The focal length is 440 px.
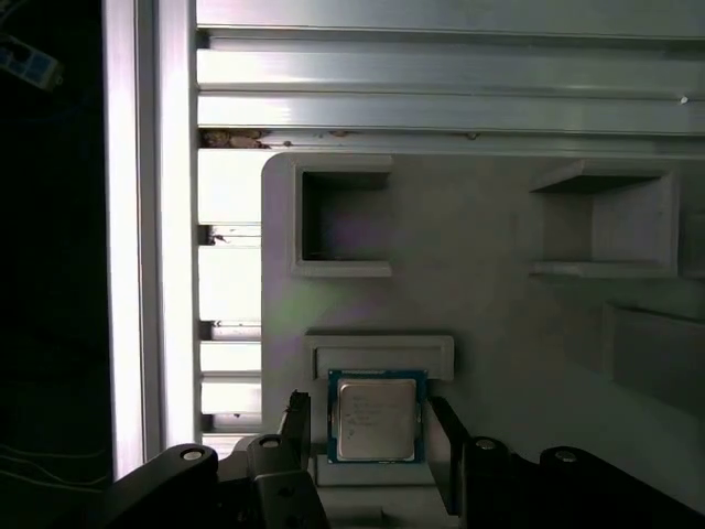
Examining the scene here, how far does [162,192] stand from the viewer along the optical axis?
18.1 centimetres

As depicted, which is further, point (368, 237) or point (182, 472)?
point (368, 237)

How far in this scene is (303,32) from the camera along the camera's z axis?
7.03 inches

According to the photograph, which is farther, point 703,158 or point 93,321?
point 93,321

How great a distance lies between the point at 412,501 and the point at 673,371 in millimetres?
110

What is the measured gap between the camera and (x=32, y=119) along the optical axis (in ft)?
3.205

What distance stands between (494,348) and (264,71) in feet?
0.486

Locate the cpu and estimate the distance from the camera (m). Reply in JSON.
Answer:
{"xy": [378, 417], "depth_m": 0.165}

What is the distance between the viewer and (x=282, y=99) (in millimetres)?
180

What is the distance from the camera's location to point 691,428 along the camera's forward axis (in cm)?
18.5

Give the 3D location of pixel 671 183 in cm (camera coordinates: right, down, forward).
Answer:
(10.3, -2.9, 13.9)

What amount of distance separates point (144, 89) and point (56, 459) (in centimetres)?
116.8

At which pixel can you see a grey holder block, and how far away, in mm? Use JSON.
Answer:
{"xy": [496, 220], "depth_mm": 177}

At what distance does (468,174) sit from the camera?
176 millimetres

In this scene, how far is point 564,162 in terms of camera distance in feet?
0.581

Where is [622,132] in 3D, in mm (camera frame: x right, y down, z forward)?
(116, -60, 184)

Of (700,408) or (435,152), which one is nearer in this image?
(700,408)

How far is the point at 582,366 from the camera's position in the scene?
0.594 ft

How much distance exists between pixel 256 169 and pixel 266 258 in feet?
0.122
